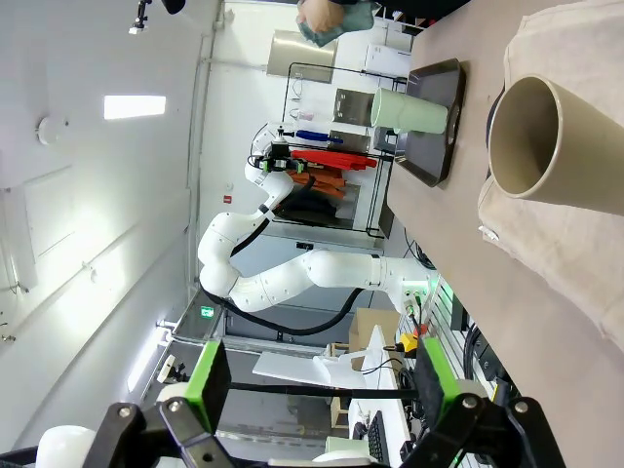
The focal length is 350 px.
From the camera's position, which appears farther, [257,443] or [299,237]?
[299,237]

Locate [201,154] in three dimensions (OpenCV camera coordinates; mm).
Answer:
(-1603, -1229, 4625)

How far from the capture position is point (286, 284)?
3.562 feet

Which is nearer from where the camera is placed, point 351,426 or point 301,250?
point 351,426

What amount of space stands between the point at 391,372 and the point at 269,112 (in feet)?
13.046

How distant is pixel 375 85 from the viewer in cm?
410.3

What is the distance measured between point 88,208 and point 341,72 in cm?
334.4

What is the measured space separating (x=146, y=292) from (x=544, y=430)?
3931 mm

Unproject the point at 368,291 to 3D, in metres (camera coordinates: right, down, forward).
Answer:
(0.682, 0.639, 4.677)

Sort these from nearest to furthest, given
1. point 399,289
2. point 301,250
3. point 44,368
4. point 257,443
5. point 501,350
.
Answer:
1. point 501,350
2. point 399,289
3. point 44,368
4. point 257,443
5. point 301,250

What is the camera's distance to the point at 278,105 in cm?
433.8

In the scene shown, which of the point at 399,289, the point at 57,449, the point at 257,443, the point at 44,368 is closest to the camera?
the point at 57,449

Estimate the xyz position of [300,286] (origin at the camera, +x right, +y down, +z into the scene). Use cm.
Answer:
(-5.1, 13.4, 109.7)

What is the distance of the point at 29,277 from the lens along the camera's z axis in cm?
149.1

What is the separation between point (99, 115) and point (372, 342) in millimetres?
2347

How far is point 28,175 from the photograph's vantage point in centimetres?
145.3

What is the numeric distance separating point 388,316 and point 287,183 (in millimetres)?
2377

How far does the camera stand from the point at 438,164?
2.458 ft

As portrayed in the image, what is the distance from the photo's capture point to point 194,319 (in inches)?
186.76

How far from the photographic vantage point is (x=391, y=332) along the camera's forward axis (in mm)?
3109

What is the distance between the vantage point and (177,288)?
455.3 centimetres

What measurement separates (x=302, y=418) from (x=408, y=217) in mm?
3048

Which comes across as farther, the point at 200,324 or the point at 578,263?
the point at 200,324
